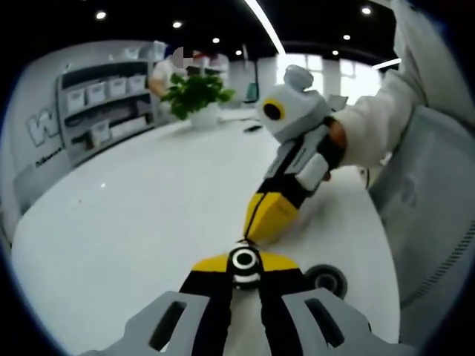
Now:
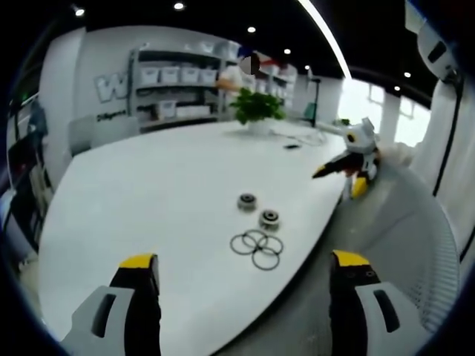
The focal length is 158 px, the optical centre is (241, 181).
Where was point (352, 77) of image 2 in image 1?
[287, 52]
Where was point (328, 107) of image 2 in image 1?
[268, 86]
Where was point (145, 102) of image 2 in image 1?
[77, 132]
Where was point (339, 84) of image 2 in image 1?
[273, 61]
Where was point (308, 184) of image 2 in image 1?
hidden
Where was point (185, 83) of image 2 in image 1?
[113, 98]
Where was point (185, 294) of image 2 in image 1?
out of view
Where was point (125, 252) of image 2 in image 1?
out of view
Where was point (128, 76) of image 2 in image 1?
[56, 107]
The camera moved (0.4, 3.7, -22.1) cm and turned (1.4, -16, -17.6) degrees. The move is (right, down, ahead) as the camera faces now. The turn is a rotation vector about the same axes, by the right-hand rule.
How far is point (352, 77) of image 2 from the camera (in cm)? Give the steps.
In image 1: (287, 52)
Lens distortion: too large to triangulate
Estimated depth ≈ 318.2 cm
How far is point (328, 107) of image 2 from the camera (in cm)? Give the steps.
In image 1: (268, 86)
Lens distortion: too large to triangulate
Estimated depth ≈ 412.5 cm
